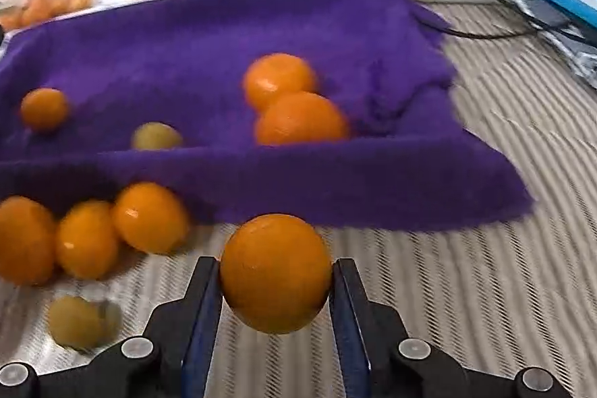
[request] The arm nudges the big orange at (275, 274) directly toward the little yellow fruit at (79, 321). In which image direction does the big orange at (275, 274) move, right or left?
[reply] left
[request] Asked which side of the big orange at (275, 274) the little yellow fruit at (79, 321) is on, which answer would be a lie, left or right?
[reply] right
[request] If a portrait-mode effect kept the foreground crisp and blurred the background, which of the big orange at (275, 274) or the little yellow fruit at (79, 321) would end up sharper?
[reply] the big orange
